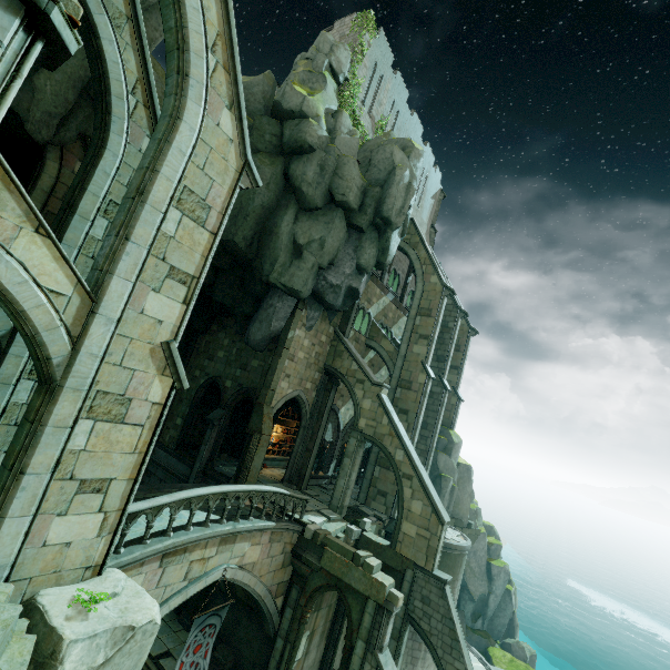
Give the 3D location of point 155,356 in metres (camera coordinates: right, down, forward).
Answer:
(-4.52, 0.55, 9.01)

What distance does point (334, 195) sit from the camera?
1962 centimetres

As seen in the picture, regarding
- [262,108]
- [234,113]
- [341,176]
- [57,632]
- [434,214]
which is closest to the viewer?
[57,632]

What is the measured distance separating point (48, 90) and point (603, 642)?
108 meters

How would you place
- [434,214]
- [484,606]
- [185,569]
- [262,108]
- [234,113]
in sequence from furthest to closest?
1. [434,214]
2. [484,606]
3. [262,108]
4. [185,569]
5. [234,113]

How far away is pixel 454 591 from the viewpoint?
2095 centimetres

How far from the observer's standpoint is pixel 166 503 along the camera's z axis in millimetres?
10506

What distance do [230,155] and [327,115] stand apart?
13529 mm

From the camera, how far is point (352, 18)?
25064 mm

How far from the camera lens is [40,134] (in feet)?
45.7

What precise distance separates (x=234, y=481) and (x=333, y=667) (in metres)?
11.2

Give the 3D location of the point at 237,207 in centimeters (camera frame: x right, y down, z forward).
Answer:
(-528, -694, 1956)

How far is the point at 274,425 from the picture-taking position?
24.3m

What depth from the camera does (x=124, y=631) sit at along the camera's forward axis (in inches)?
287

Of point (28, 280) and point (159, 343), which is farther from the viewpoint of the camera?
point (159, 343)

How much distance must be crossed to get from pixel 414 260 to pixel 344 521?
1858 centimetres

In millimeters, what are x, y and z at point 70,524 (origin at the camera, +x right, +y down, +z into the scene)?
(-5912, 4240, 7941)

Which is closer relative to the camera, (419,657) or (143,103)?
(143,103)

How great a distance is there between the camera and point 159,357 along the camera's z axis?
908cm

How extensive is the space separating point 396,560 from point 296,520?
5403 mm

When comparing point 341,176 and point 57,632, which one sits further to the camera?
point 341,176

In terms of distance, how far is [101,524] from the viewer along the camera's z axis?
8478 mm

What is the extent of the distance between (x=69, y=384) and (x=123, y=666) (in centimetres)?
593
